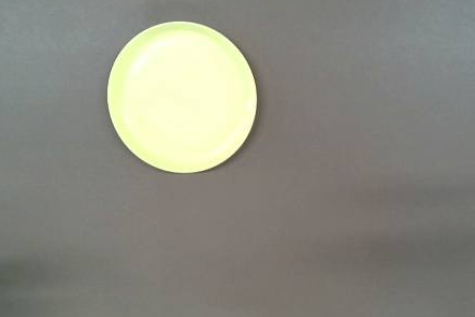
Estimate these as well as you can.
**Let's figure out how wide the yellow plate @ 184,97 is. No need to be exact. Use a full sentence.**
The span of the yellow plate @ 184,97 from edge to edge is 189 mm.

